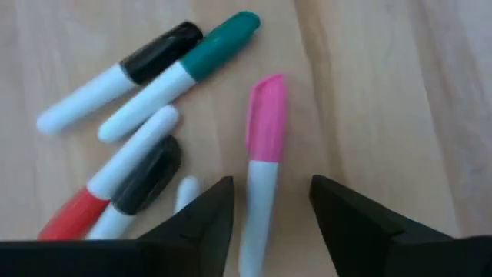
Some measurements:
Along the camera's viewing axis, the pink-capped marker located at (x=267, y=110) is 0.105 metres out.
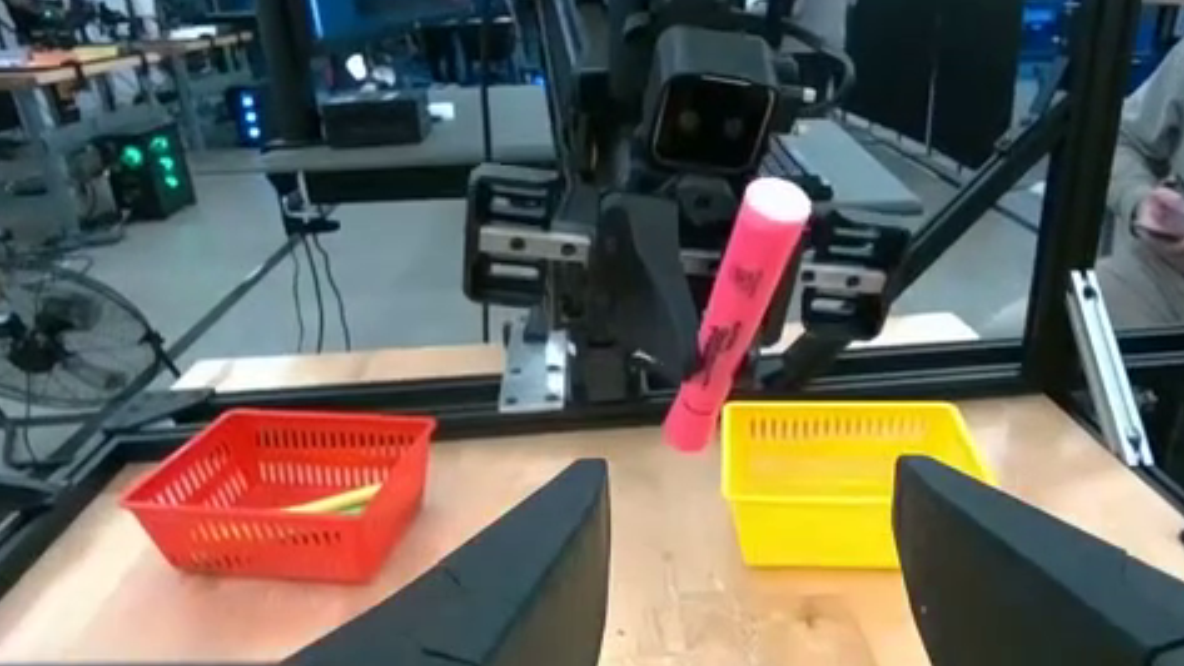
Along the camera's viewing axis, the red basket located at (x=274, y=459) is 0.557 metres out.
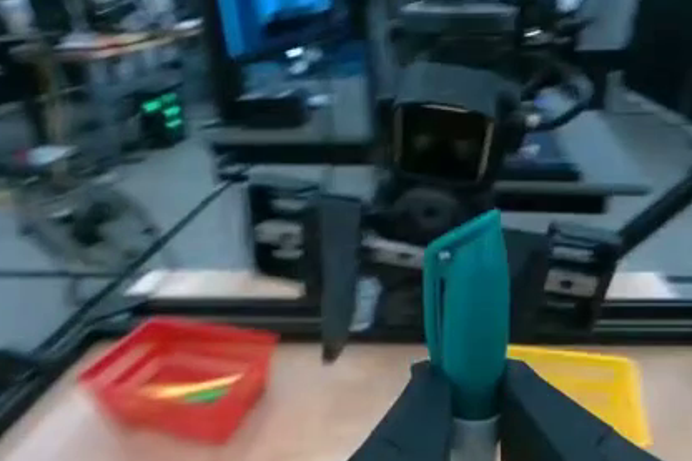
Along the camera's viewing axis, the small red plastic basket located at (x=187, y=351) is 0.577 metres out.
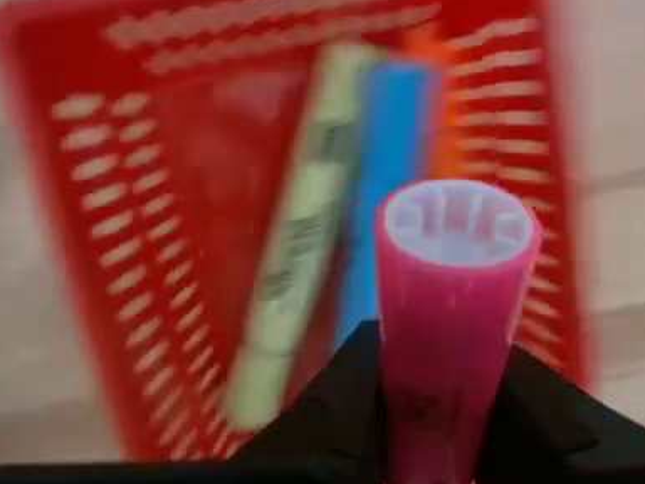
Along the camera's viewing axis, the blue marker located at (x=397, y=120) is 0.166 metres out.
